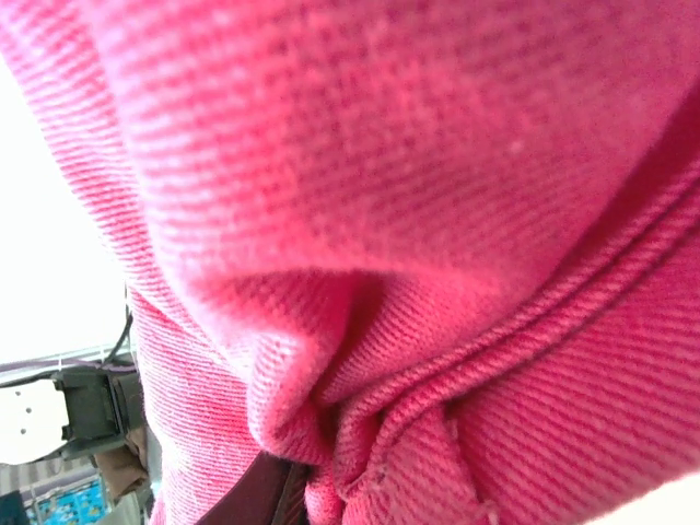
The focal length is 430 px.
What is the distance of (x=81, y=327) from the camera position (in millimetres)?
774

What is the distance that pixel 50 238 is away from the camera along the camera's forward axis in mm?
646

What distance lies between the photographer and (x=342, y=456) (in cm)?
6.8

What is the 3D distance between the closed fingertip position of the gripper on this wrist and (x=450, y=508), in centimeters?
4.3

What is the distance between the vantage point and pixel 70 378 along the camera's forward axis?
43.3 centimetres

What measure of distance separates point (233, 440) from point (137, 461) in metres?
1.010

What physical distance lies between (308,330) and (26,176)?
69.1cm

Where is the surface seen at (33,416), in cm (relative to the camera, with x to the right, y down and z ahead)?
(-29.2, 13.8, 38.6)

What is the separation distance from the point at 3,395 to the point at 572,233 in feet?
1.543

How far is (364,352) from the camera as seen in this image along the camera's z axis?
0.065 meters

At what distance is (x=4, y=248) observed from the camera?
0.619 metres

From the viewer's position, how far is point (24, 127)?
54.2cm

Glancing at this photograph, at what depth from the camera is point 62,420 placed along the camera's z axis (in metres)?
0.410

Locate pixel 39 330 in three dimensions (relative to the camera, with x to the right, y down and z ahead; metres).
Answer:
(-0.541, 0.115, 0.730)

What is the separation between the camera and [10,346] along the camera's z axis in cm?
71.7

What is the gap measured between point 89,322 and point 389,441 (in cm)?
86.3

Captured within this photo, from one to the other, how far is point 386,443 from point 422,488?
1.2 cm

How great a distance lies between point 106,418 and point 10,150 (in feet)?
1.218

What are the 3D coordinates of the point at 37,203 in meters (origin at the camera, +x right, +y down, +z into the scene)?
(-0.452, -0.085, 0.606)
